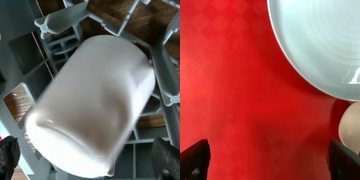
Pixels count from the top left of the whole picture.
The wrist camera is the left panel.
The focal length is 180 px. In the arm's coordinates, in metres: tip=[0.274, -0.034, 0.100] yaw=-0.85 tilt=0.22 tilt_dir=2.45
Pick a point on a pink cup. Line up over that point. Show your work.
Pink cup: at (90, 101)
Where the gripper would land: (82, 145)
Gap right in the picture ≈ 0.001 m
Gap up in the picture ≈ 0.016 m
Picture right, in the arm's axes = (cos(yaw), sin(yaw)) = (cos(-0.85), sin(-0.85)) = (0.660, -0.751)
Picture up, in the arm's axes = (-sin(yaw), cos(yaw)) = (0.751, 0.660)
Move = gap right × picture right + gap up × picture up = 0.001 × (0.660, -0.751) + 0.016 × (0.751, 0.660) = (0.013, 0.010) m
Target = tip + move = (0.274, -0.034) + (0.013, 0.010) = (0.287, -0.024) m
Distance to move = √(0.013² + 0.010²) = 0.016 m
Lined up before moving (within 0.02 m)? 0.016 < 0.02, so yes
